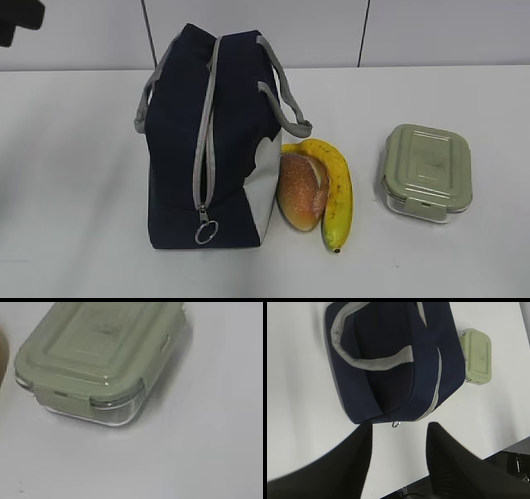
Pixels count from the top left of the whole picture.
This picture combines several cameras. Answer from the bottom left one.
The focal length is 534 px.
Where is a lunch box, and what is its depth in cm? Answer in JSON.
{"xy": [100, 345], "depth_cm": 40.3}
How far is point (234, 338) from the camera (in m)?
0.487
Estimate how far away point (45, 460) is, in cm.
41.9
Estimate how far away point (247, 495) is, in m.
0.391
